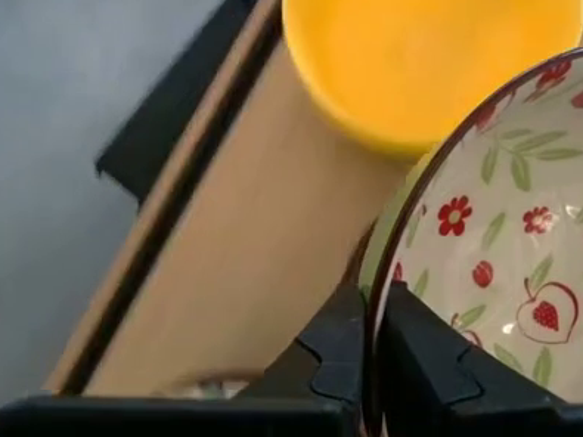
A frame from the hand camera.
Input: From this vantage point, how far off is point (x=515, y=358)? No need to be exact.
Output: About 14 cm
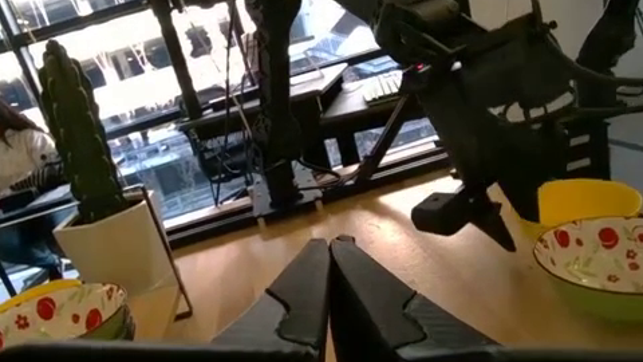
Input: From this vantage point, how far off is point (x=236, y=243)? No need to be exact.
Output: About 72 cm
